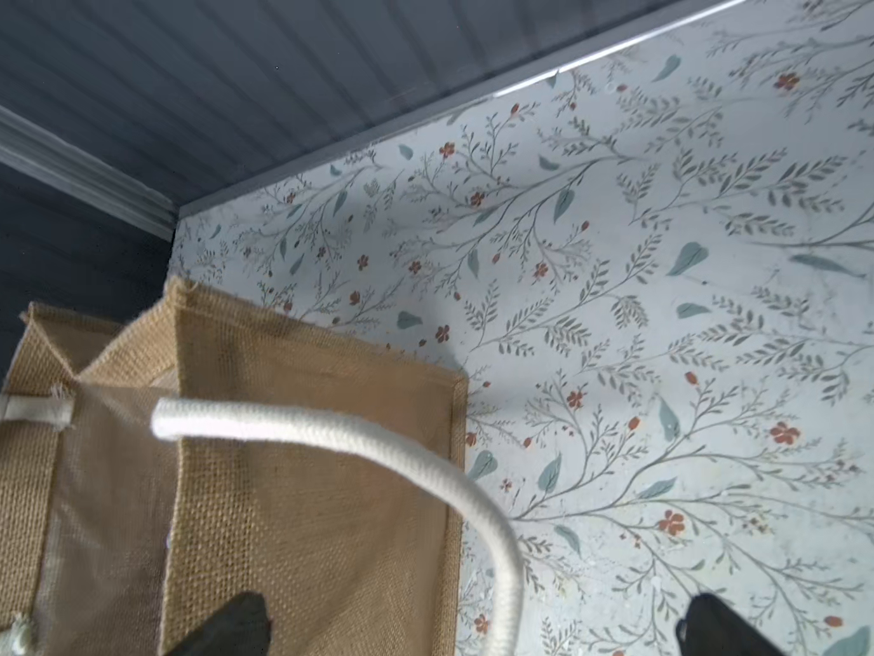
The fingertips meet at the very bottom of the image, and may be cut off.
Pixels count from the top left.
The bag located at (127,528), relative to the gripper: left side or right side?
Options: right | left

left

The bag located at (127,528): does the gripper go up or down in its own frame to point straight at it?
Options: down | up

down

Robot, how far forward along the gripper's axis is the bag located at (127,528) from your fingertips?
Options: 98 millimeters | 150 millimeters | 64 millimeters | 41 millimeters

150 millimeters

